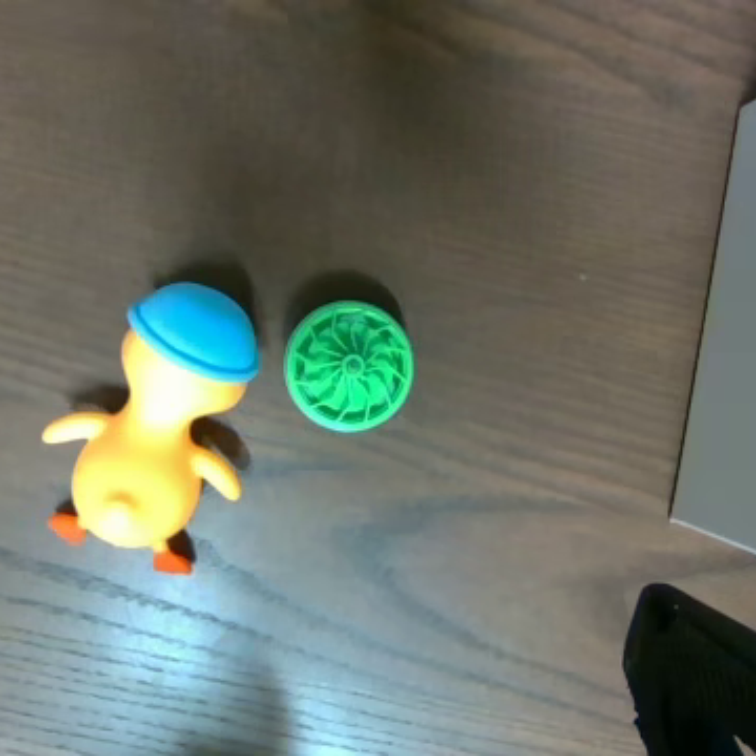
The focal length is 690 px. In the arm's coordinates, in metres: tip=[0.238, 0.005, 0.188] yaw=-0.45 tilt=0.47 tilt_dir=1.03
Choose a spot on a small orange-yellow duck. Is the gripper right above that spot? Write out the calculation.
Small orange-yellow duck: at (145, 469)
Going straight down, the gripper lands at: (268, 461)
Offset right in the image ~ -0.046 m
Offset up in the image ~ 0.001 m
Image right, in the arm's axes = (cos(yaw), sin(yaw)) = (cos(-0.45), sin(-0.45)) = (0.900, -0.435)
Image up, in the arm's axes = (-sin(yaw), cos(yaw)) = (0.435, 0.900)
Move = offset right * image right + offset up * image up = -0.046 * (0.900, -0.435) + 0.001 * (0.435, 0.900) = (-0.041, 0.021) m
Target = tip + move = (0.238, 0.005) + (-0.041, 0.021) = (0.197, 0.026) m
Length of the move = sqrt((-0.041)**2 + 0.021**2) = 0.046 m
Lined up (within 0.02 m)? 0.046 >= 0.02, so no
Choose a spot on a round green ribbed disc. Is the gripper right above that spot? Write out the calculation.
Round green ribbed disc: at (351, 353)
Going straight down, the gripper lands at: (268, 461)
Offset right in the image ~ 0.031 m
Offset up in the image ~ 0.045 m
Image right, in the arm's axes = (cos(yaw), sin(yaw)) = (cos(-0.45), sin(-0.45)) = (0.900, -0.435)
Image up, in the arm's axes = (-sin(yaw), cos(yaw)) = (0.435, 0.900)
Move = offset right * image right + offset up * image up = 0.031 * (0.900, -0.435) + 0.045 * (0.435, 0.900) = (0.047, 0.027) m
Target = tip + move = (0.238, 0.005) + (0.047, 0.027) = (0.285, 0.032) m
Length of the move = sqrt(0.047**2 + 0.027**2) = 0.054 m
Lined up (within 0.02 m)? 0.054 >= 0.02, so no
